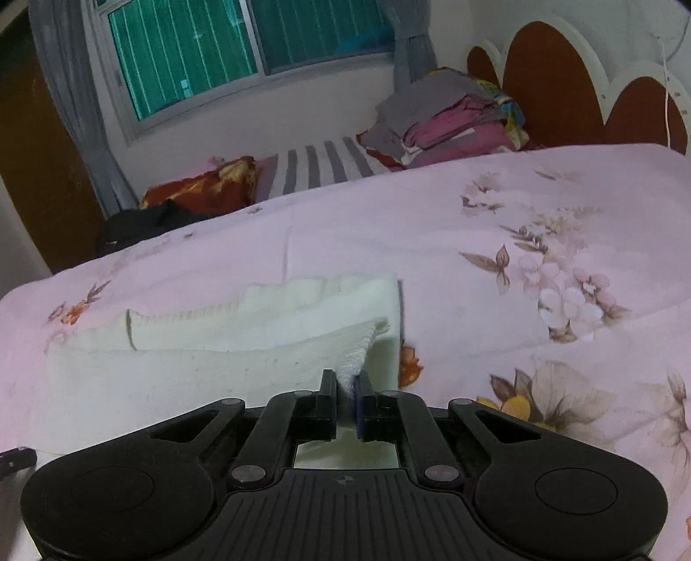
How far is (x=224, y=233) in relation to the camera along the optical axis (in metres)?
0.405

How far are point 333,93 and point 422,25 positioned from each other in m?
0.630

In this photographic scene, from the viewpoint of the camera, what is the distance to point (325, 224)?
14.45 inches

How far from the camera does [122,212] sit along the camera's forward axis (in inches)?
39.13

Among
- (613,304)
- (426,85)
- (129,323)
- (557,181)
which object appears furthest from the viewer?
(426,85)

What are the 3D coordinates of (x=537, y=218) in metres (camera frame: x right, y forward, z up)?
(0.208, 0.309, 0.070)

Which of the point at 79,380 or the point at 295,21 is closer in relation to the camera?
the point at 79,380

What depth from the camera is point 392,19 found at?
1.275 meters

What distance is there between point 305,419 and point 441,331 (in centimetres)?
15.7

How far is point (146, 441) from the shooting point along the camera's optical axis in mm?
58

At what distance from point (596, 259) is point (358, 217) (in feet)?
0.852

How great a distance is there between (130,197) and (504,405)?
6.743ft

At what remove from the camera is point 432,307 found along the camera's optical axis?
24.4 cm

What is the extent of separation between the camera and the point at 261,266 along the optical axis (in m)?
0.327

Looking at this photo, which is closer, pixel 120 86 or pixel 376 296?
pixel 376 296

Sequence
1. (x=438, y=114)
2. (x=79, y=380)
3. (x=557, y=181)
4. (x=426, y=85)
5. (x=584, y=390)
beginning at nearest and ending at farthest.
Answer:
(x=584, y=390)
(x=79, y=380)
(x=557, y=181)
(x=438, y=114)
(x=426, y=85)

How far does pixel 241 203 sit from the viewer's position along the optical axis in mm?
1068

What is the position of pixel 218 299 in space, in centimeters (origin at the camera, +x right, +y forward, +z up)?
(-12.3, 30.0, -1.7)

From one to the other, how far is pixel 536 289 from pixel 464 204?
0.153 m

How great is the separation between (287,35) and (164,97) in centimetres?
75.6

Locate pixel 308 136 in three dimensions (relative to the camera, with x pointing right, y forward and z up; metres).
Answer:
(-0.204, 1.673, 0.792)

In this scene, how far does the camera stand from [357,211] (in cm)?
37.8

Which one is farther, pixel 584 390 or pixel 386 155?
pixel 386 155
